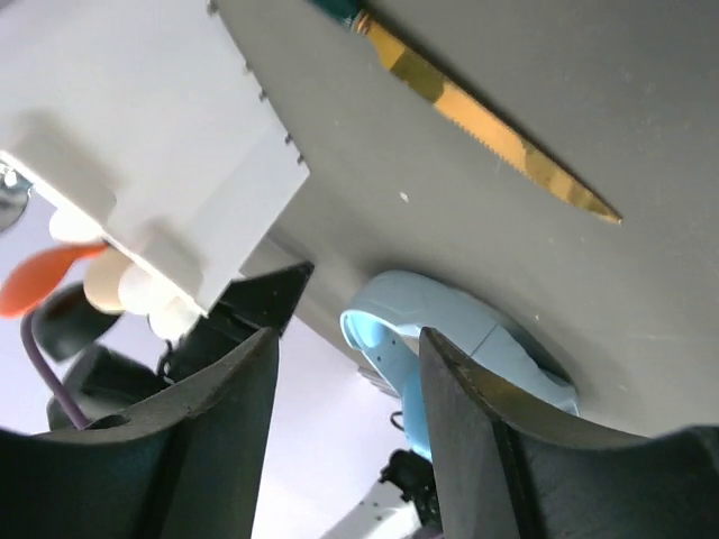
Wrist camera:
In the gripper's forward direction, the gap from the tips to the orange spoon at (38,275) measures 6.3 centimetres.
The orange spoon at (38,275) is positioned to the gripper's left.
